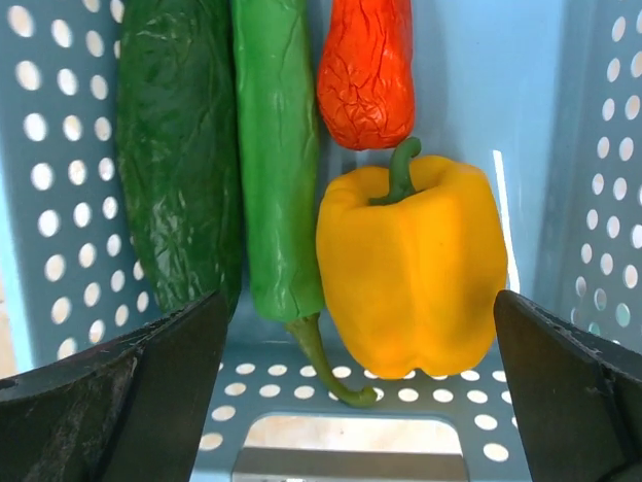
Suppose a robot must pull the blue basket at pixel (585, 85), not push it, so it lines up with the image centre. Which side of the blue basket at pixel (585, 85) should the gripper hold, left or right? Left
To push the blue basket at pixel (585, 85) out of the shot without it ever being centred, should the camera turn left or right? Left
